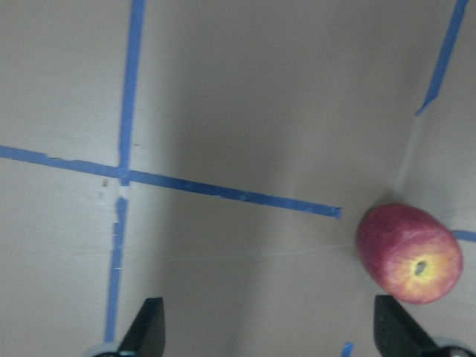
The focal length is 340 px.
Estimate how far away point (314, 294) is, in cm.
35.8
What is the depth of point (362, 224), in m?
0.330
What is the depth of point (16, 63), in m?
0.283
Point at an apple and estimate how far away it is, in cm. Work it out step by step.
Position in the image: (410, 254)
Edges: (380, 286), (435, 219)
Apparent size = √((435 − 380)² + (286 − 219)²) = 87 px
True size ≈ 7.2 cm
Depth = focal length × true size ÷ apparent size = 340 × 7.2 ÷ 87 = 28.1 cm
